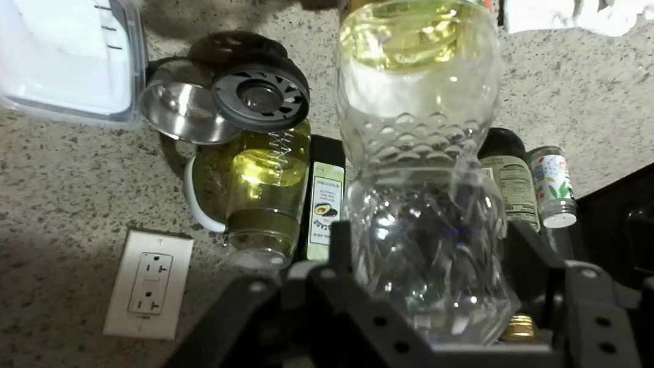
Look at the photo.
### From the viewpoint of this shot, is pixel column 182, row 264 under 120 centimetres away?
yes

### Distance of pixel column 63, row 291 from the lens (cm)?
Depth: 46.3 centimetres.

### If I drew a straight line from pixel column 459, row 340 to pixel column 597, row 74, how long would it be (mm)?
430 millimetres or so.

